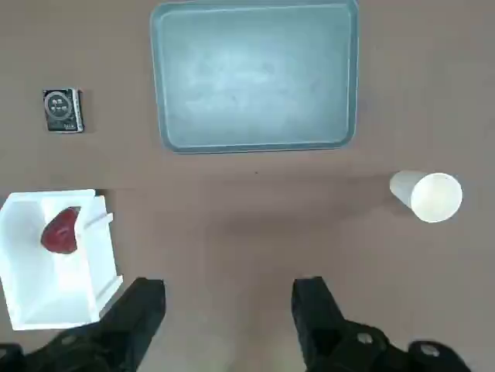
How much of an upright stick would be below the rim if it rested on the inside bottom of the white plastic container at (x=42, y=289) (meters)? 0.106 metres
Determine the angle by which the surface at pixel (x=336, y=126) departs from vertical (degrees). 90 deg
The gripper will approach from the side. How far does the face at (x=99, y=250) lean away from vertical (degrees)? 4 deg
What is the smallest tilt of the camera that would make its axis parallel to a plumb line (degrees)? 12 deg
